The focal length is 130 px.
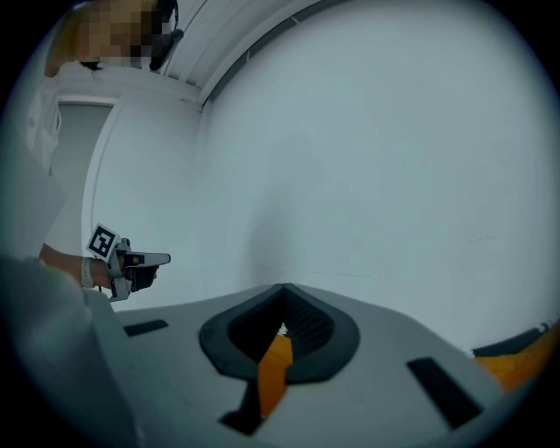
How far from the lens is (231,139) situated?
0.83 m

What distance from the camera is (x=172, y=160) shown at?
3.365ft

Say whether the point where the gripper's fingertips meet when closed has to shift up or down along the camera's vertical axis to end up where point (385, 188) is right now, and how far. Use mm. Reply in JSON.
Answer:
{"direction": "up", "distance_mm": 147}

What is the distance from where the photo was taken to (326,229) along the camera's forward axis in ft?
1.40

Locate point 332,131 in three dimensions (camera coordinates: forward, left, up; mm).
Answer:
(403, -171, 323)

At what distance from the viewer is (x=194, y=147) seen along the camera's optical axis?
120.9 centimetres

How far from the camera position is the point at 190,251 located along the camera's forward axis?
1.07 m

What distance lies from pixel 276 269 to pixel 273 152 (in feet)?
1.75

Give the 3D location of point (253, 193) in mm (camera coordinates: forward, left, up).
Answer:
(656, 155, 145)

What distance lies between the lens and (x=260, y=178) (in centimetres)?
62.6

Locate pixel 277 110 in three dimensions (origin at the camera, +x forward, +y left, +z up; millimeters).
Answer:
(563, 31, 575)

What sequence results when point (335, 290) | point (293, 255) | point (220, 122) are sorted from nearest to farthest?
point (335, 290), point (293, 255), point (220, 122)

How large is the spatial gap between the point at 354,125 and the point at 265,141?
1.401 feet

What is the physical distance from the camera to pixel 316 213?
0.45 m

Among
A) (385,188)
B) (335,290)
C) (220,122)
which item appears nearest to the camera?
(385,188)

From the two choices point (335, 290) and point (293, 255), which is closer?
point (335, 290)

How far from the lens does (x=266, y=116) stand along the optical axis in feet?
2.01

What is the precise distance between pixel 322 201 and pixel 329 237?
4.81 inches

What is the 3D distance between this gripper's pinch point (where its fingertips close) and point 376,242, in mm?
351

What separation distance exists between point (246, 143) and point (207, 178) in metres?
0.54

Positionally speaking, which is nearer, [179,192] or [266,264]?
[266,264]

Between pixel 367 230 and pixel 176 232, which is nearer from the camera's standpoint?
pixel 367 230

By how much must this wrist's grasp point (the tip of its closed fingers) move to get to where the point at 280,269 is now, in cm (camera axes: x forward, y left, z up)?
(44.1, 0.8, -14.8)

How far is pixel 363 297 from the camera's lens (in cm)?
34.2

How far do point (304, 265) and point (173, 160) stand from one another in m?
1.52

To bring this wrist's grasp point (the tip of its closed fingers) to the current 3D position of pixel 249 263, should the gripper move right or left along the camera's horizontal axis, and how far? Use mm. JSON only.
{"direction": "left", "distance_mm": 174}

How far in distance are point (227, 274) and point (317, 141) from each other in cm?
90.1
